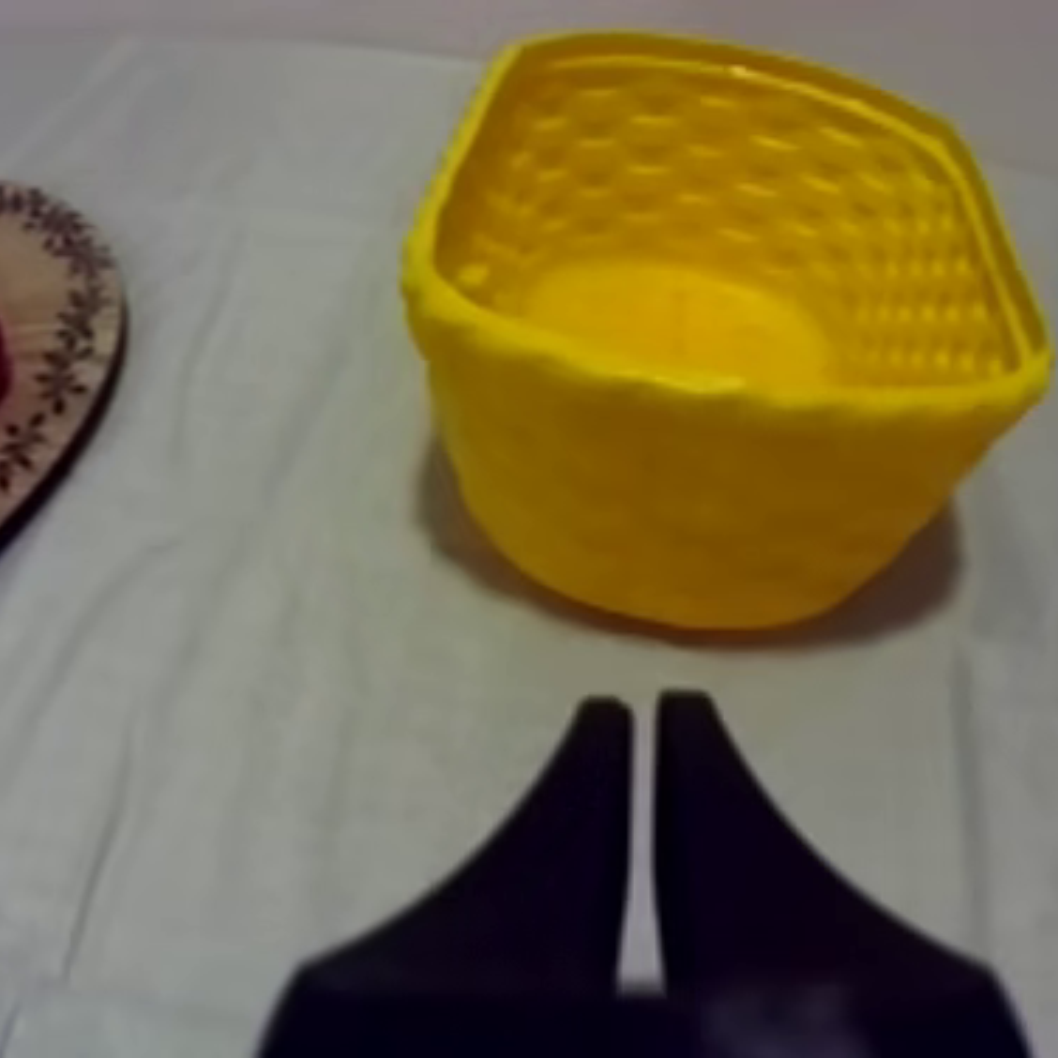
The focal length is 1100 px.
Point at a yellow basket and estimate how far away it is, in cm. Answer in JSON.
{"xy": [730, 336], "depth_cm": 44.4}
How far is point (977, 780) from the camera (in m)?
0.32
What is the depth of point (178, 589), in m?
0.31
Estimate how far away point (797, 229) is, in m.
0.45
